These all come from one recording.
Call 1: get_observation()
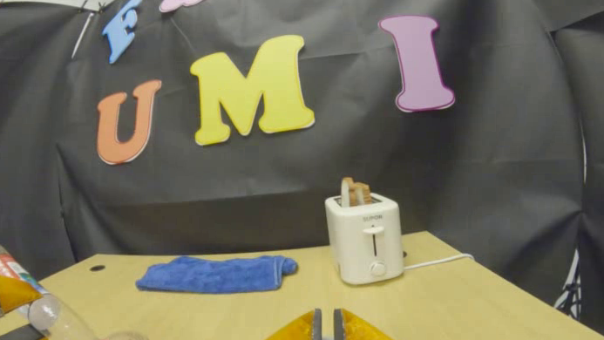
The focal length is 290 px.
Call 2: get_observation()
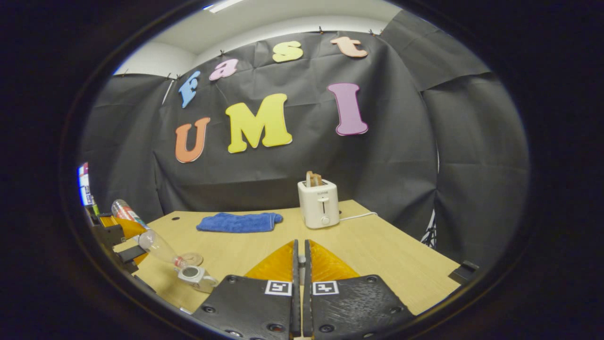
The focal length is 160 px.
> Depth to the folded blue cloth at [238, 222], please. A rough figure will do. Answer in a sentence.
The estimated depth of the folded blue cloth at [238, 222] from the camera is 62 cm.
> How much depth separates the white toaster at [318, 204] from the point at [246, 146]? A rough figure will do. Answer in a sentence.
Subtracting the depth of the white toaster at [318, 204] from that of the point at [246, 146] gives 26 cm.
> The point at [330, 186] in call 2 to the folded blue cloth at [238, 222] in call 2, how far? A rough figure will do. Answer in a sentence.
The distance separating the point at [330, 186] in call 2 and the folded blue cloth at [238, 222] in call 2 is roughly 42 cm.
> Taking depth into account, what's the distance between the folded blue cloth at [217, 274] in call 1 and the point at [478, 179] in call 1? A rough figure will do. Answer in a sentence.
The folded blue cloth at [217, 274] in call 1 and the point at [478, 179] in call 1 are 69 cm apart.
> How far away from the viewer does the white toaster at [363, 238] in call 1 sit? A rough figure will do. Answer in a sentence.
Relative to the camera, the white toaster at [363, 238] in call 1 sits at a depth of 48 cm.
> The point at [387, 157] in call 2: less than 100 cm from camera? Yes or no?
Yes
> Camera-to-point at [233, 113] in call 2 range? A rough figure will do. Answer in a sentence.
Seen from the camera, the point at [233, 113] in call 2 lies at a depth of 74 cm.
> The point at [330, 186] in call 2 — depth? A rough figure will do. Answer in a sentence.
The distance between the lens and the point at [330, 186] in call 2 is 50 cm.
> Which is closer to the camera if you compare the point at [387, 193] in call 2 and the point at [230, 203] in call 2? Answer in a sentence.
Checking the point at [387, 193] in call 2 against the point at [230, 203] in call 2, the one with less depth is the point at [387, 193] in call 2.
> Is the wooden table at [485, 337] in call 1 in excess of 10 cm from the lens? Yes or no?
Yes
